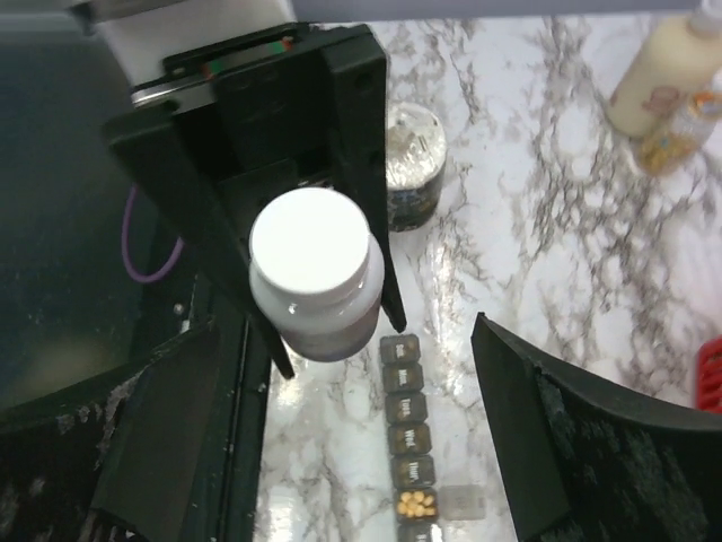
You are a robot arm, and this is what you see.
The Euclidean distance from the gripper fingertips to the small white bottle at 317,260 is 3cm.
